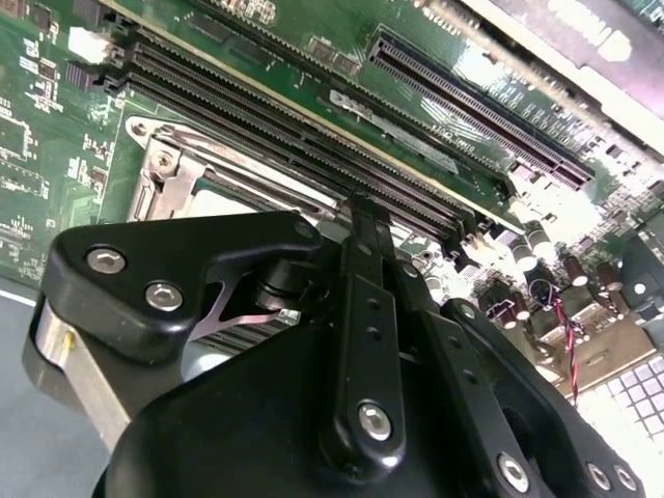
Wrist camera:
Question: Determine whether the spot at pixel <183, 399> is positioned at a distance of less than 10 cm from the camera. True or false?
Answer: true

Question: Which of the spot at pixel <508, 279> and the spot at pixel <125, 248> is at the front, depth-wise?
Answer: the spot at pixel <125, 248>

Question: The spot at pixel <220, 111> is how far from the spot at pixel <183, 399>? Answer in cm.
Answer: about 10.9 cm

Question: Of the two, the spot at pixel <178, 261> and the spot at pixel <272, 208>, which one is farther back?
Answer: the spot at pixel <272, 208>

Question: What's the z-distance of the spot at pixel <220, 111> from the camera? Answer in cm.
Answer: about 14.2 cm

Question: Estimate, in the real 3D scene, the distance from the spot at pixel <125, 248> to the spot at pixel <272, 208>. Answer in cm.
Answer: about 8.9 cm

